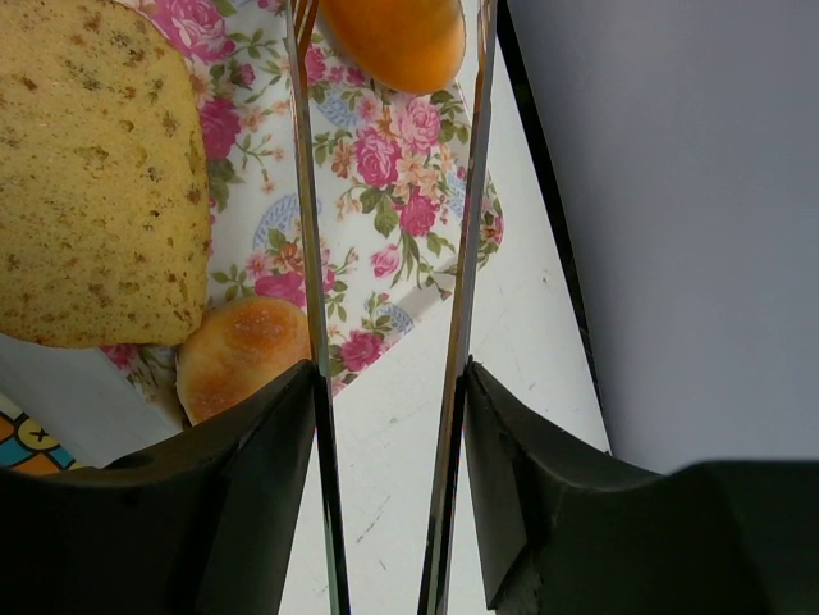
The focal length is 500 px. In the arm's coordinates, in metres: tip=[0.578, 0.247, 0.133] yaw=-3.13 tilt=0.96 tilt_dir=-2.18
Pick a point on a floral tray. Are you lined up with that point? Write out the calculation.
Floral tray: at (390, 153)
Spot straight below the gripper: (280, 333)
Gap right in the image ≈ 0.079 m
Gap up in the image ≈ 0.083 m
Image right, in the arm's axes = (cos(yaw), sin(yaw)) = (cos(-3.13), sin(-3.13)) = (-1.000, -0.012)
Image up, in the arm's axes = (-sin(yaw), cos(yaw)) = (0.012, -1.000)
Move = gap right · image right + gap up · image up = 0.079 · (-1.000, -0.012) + 0.083 · (0.012, -1.000) = (-0.078, -0.084) m
Goal = tip + move = (0.578, 0.247) + (-0.078, -0.084) = (0.500, 0.163) m
Distance to move = √((-0.078)² + (-0.084)²) = 0.115 m
Lined up (within 0.02 m)? 0.115 ≥ 0.02, so no
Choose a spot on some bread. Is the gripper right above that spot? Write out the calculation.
Bread: at (106, 217)
Spot straight below the gripper: (280, 333)
Gap right in the image ≈ -0.058 m
Gap up in the image ≈ 0.046 m
Image right, in the arm's axes = (cos(yaw), sin(yaw)) = (cos(-3.13), sin(-3.13)) = (-1.000, -0.012)
Image up, in the arm's axes = (-sin(yaw), cos(yaw)) = (0.012, -1.000)
Move = gap right · image right + gap up · image up = -0.058 · (-1.000, -0.012) + 0.046 · (0.012, -1.000) = (0.059, -0.045) m
Goal = tip + move = (0.578, 0.247) + (0.059, -0.045) = (0.637, 0.202) m
Distance to move = √(0.059² + (-0.045)²) = 0.074 m
Lined up (within 0.02 m)? 0.074 ≥ 0.02, so no
